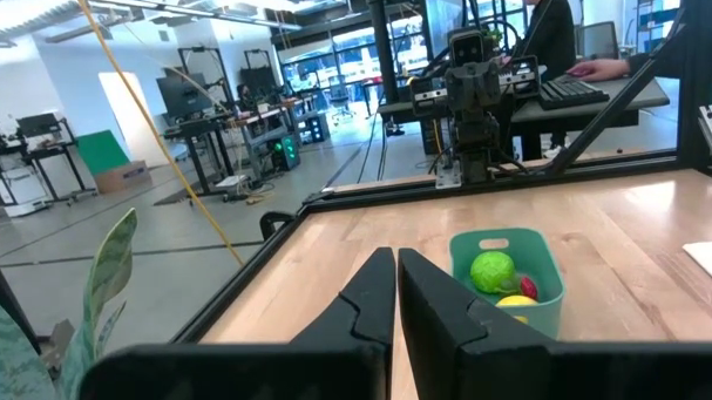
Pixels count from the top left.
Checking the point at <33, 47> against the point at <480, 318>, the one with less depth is the point at <480, 318>.
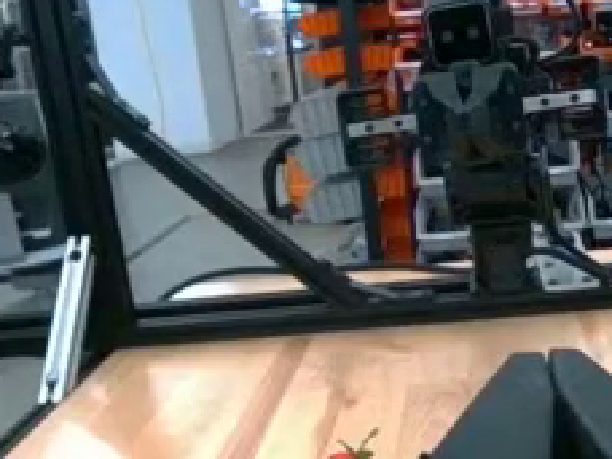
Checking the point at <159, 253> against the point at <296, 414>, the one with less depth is the point at <296, 414>.
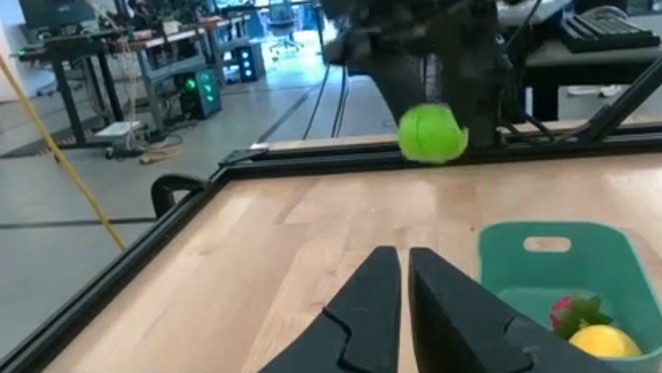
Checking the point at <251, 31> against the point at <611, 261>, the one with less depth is the point at <611, 261>.
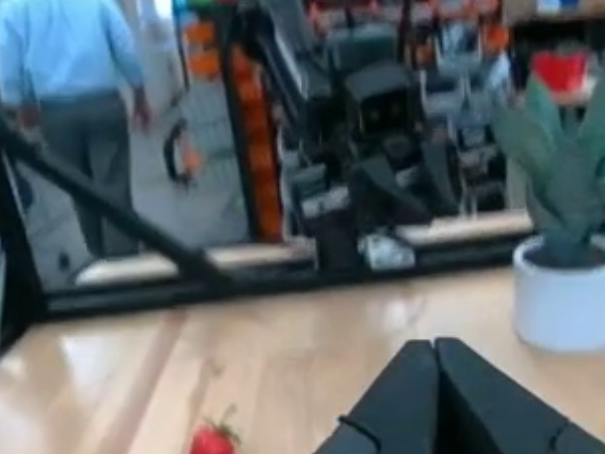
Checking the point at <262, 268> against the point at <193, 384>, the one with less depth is the point at <193, 384>.
